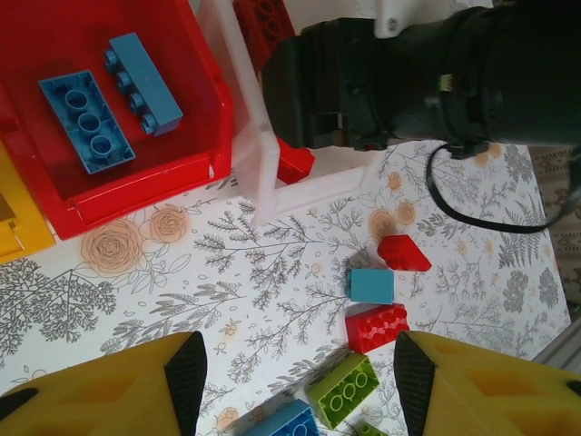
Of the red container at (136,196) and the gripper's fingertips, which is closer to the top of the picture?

the red container at (136,196)

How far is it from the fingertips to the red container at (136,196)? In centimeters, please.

roughly 17.7 cm

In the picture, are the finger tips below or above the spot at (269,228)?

below

